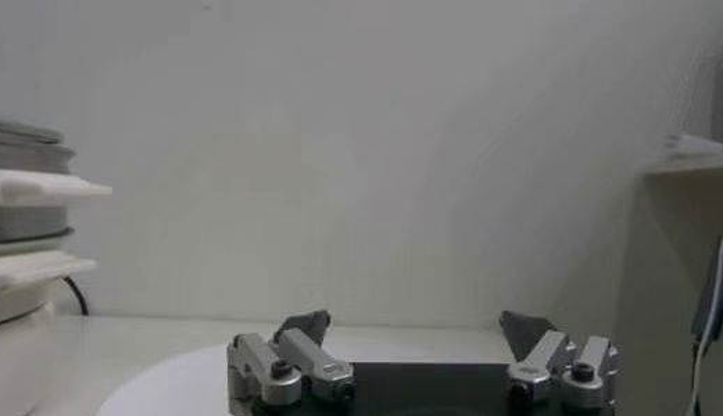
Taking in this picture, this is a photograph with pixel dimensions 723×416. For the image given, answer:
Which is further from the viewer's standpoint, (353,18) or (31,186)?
(353,18)

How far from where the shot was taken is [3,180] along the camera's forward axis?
31.2cm

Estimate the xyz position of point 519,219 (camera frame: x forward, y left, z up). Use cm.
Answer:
(73.1, -26.1, -1.9)

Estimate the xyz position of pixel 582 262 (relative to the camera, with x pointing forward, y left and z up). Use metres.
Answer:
(0.745, -0.376, -0.093)

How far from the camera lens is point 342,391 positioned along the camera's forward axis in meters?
0.141

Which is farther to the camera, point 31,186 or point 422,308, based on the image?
point 422,308

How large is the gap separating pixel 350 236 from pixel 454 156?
0.208 metres

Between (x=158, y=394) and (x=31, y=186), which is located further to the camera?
(x=158, y=394)

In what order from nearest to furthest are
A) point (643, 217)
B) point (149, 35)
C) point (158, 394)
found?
point (158, 394) < point (149, 35) < point (643, 217)

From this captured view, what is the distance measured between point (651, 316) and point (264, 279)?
66.7cm

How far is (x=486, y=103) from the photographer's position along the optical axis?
2.345 feet

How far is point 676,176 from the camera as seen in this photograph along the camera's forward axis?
0.716 metres

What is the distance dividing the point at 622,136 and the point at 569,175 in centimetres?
11.6

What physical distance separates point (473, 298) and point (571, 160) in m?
0.282

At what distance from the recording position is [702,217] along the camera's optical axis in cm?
75.9

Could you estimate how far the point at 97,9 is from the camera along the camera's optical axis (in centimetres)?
66.8

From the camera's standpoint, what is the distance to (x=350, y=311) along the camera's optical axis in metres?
0.713

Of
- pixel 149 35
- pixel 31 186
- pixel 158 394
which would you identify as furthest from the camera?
pixel 149 35

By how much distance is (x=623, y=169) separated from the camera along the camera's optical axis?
0.741 metres

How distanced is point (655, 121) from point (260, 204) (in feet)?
2.207

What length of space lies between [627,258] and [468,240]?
0.958 feet

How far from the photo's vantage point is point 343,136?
2.299 ft

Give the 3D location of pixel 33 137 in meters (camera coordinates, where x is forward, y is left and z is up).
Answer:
(0.358, 0.244, 0.052)
